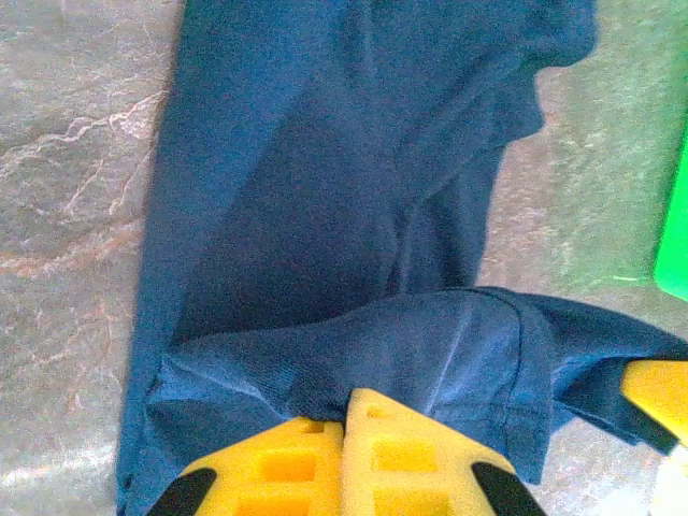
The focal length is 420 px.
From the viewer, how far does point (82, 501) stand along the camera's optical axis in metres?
0.172

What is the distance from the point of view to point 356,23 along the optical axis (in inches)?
7.15

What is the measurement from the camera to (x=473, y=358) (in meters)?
0.156

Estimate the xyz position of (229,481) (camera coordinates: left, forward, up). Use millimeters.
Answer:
(16, 60, -32)

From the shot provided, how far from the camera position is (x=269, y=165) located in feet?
0.588

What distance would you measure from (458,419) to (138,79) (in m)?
0.178

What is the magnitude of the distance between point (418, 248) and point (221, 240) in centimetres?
10.7

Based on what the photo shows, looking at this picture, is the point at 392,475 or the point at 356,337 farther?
the point at 356,337

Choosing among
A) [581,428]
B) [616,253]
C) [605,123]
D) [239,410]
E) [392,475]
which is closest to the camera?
[392,475]

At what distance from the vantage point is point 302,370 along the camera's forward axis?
103 millimetres

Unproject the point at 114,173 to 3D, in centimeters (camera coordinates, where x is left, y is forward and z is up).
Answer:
(8.2, 15.3, 3.1)

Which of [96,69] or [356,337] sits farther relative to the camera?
[96,69]

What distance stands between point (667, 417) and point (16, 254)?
0.246 m

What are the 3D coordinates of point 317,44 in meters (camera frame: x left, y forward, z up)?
(0.009, 0.174, 0.089)

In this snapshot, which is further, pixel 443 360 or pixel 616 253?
pixel 616 253

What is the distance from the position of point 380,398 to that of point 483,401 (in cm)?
9.8

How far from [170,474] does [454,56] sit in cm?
23.8

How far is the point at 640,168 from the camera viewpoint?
369 millimetres

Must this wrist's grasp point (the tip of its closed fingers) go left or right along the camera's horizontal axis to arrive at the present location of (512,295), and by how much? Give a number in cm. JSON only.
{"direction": "right", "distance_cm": 6.9}

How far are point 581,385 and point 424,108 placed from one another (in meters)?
0.149

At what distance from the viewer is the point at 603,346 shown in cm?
17.2

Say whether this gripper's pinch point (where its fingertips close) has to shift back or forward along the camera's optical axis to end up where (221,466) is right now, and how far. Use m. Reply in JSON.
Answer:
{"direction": "back", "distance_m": 0.030}

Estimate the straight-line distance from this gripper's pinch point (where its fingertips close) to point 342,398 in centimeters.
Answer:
0.4

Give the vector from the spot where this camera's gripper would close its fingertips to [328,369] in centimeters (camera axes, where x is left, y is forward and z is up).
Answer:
(0.4, 1.0, 0.8)

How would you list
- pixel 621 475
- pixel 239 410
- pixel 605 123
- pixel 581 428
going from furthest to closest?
pixel 621 475
pixel 581 428
pixel 605 123
pixel 239 410

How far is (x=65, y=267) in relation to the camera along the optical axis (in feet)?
0.496

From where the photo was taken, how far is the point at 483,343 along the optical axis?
156 millimetres
